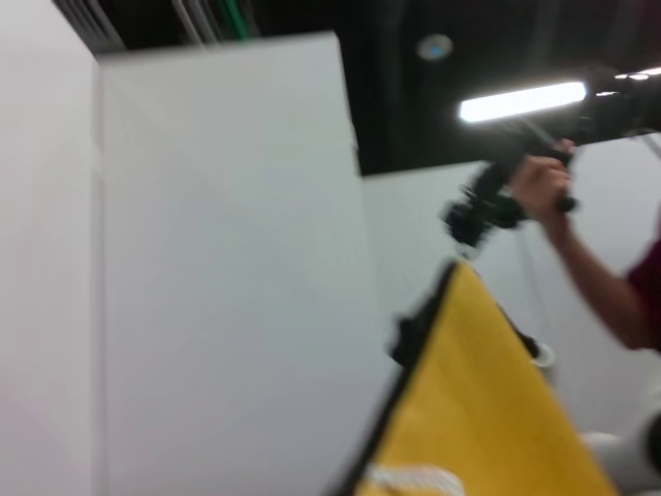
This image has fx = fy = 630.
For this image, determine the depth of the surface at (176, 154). 909 mm.
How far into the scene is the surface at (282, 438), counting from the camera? 781 mm.
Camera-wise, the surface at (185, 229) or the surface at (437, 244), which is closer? The surface at (185, 229).
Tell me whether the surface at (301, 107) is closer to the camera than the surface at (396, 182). Yes.
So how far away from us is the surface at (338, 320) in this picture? 832 mm.
